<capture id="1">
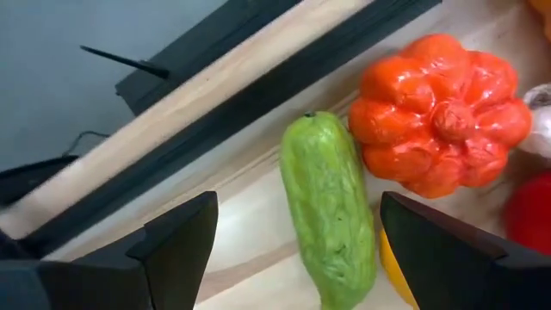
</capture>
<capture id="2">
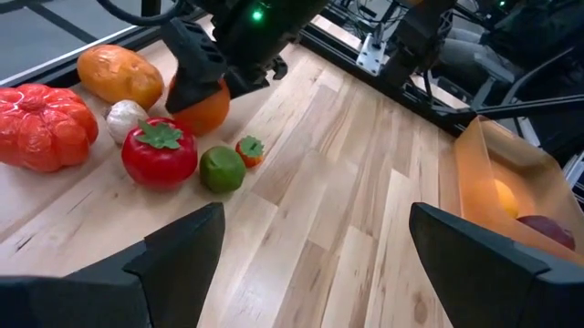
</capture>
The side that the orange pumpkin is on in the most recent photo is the left.
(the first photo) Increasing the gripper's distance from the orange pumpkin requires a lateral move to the left.
